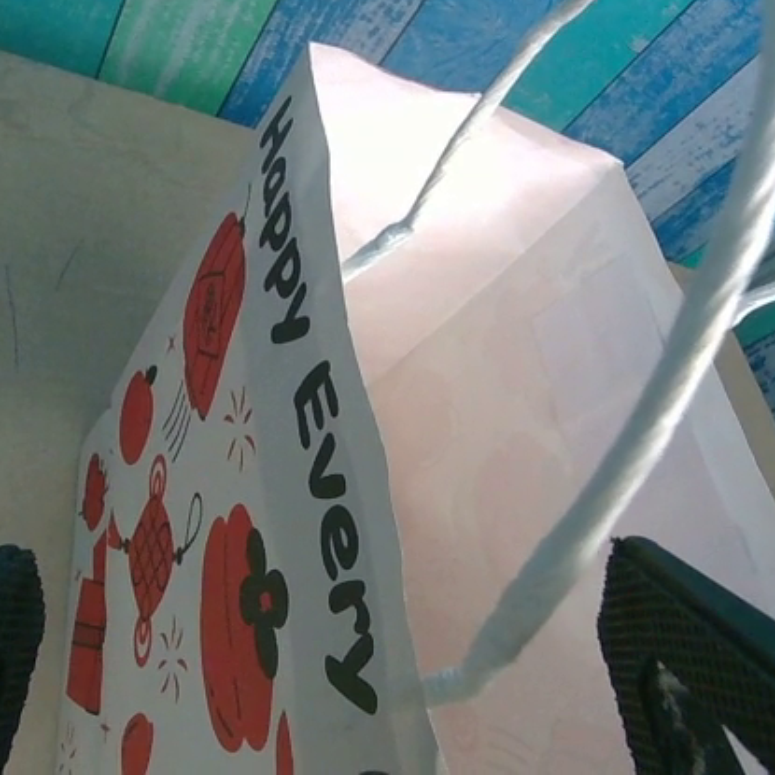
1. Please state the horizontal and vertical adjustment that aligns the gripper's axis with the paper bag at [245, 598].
0.017 meters left, 0.057 meters down
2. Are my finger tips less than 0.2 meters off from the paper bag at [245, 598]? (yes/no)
Yes
